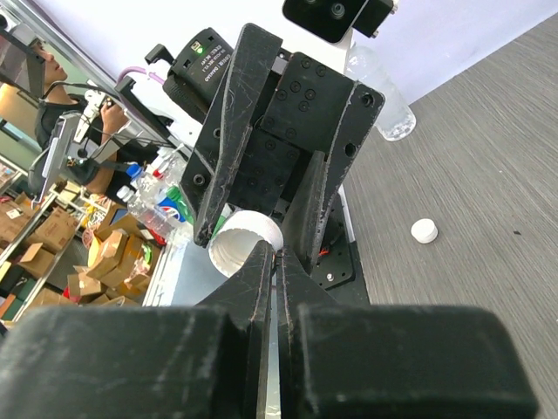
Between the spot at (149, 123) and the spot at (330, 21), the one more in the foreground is the spot at (330, 21).
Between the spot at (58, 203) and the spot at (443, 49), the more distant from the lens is the spot at (58, 203).
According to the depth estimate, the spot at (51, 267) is 3.41 m from the camera.
